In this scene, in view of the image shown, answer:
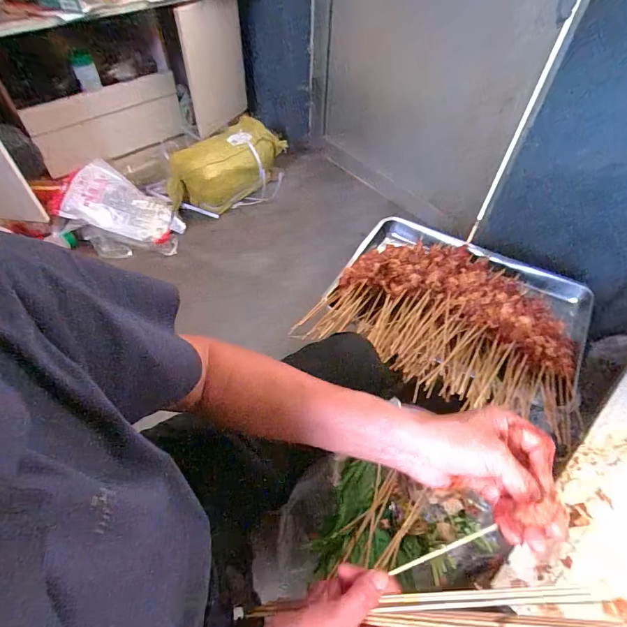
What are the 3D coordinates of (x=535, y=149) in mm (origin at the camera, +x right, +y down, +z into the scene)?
(567, -421, 1003)

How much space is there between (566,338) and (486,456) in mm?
509

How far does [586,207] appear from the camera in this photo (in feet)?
3.16

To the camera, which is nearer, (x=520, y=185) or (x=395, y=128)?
(x=520, y=185)

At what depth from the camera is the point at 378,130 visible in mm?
1479

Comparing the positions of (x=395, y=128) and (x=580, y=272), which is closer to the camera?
(x=580, y=272)

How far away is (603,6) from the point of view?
77.4 centimetres

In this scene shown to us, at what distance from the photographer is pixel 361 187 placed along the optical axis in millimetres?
1477

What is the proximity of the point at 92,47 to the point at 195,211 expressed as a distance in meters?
0.49

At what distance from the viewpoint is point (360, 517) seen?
0.56 m

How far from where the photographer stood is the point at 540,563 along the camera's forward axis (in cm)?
33.8

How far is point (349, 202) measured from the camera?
4.790ft

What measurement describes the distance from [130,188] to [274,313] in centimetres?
62.1

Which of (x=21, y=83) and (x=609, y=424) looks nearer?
(x=609, y=424)

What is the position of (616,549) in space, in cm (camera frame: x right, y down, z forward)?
(26.7, 20.8, 34.5)

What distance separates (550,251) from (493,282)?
46.3 cm

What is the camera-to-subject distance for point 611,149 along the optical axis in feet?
2.93

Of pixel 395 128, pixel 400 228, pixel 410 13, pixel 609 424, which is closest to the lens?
pixel 609 424

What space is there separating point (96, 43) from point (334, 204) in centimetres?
83.4

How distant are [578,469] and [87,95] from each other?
1.38 metres

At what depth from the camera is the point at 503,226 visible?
114.0 centimetres

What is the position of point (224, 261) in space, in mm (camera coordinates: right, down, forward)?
(-277, -162, 1218)

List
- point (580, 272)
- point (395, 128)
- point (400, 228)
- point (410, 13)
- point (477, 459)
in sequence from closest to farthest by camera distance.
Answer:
point (477, 459) → point (400, 228) → point (580, 272) → point (410, 13) → point (395, 128)
